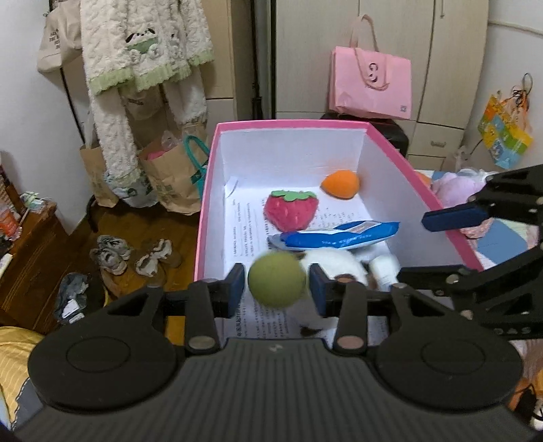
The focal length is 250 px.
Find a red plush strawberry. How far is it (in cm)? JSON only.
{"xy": [292, 213], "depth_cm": 29.0}
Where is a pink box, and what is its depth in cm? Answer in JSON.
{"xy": [292, 124], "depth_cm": 30.7}
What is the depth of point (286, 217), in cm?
29.1
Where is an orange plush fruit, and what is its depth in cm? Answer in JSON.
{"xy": [341, 184], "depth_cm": 34.6}
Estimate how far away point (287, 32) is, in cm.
78.3
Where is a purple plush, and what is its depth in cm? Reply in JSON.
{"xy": [455, 187], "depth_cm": 30.4}
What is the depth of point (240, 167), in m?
0.339
